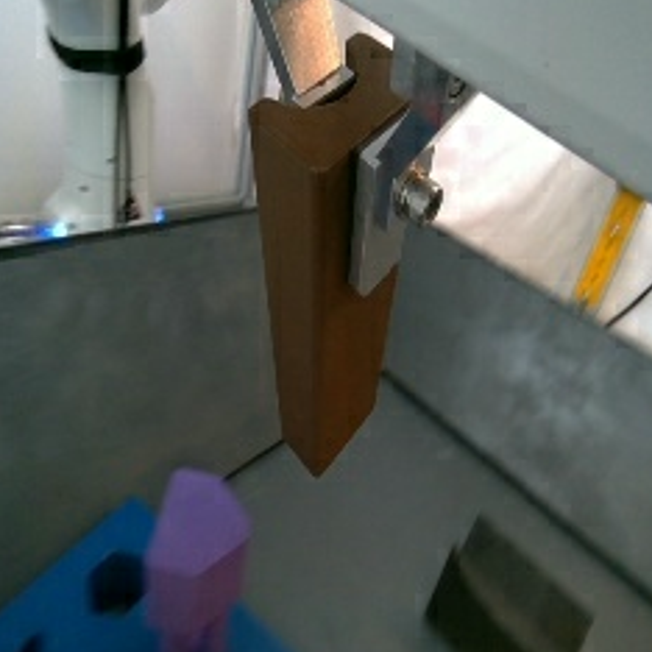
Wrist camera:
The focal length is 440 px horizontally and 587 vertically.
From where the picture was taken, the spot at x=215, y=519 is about 0.24 m away.
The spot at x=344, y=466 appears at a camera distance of 0.52 m.
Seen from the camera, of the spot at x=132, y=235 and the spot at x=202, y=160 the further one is the spot at x=202, y=160.
